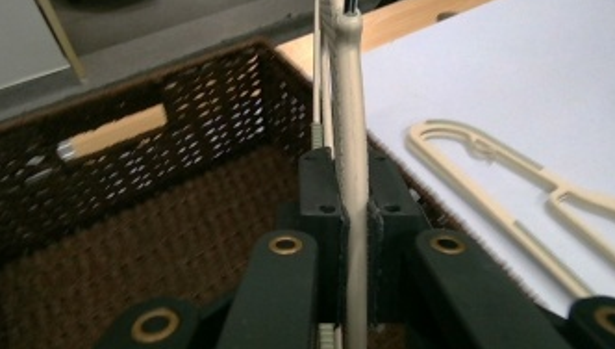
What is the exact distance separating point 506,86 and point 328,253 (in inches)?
18.93

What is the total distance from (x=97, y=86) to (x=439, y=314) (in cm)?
152.8

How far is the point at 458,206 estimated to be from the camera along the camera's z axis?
373 millimetres

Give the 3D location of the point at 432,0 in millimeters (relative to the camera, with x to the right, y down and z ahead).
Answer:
(200, -278, 636)

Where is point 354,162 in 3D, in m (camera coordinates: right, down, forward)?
(0.010, -0.003, 0.085)

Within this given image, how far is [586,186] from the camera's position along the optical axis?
1.290ft

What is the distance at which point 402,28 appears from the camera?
0.583 metres

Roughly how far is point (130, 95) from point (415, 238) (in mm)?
266

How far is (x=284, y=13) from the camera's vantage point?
5.491 ft

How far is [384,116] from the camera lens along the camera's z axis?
0.442 m

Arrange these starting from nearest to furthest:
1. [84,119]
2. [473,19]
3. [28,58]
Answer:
[84,119] → [473,19] → [28,58]

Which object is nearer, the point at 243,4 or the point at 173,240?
the point at 173,240

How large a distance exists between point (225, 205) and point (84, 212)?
11.5 centimetres

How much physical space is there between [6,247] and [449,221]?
32.5cm

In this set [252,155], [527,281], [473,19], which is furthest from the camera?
[473,19]

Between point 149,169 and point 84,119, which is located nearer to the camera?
point 84,119

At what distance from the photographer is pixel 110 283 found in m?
0.310

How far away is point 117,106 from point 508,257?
0.333 metres

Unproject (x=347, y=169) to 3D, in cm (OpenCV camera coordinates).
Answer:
(0.8, -0.1, 8.6)

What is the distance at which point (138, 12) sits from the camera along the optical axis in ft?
5.384

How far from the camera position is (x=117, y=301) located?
302mm

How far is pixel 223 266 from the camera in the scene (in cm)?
32.2
